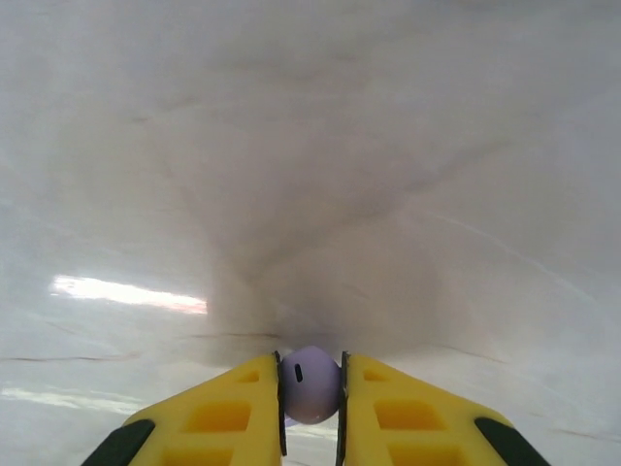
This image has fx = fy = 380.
Input: I'm trying to figure out if point (408, 122) or point (599, 414) is closer to the camera. Which?
Output: point (408, 122)
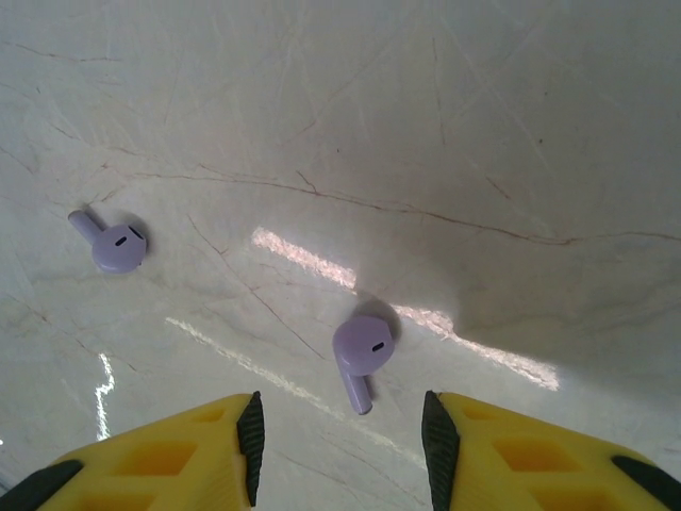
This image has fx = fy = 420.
Input: I'm trying to figure out if point (253, 312) or point (525, 52) is closer to the camera. Which?
Output: point (525, 52)
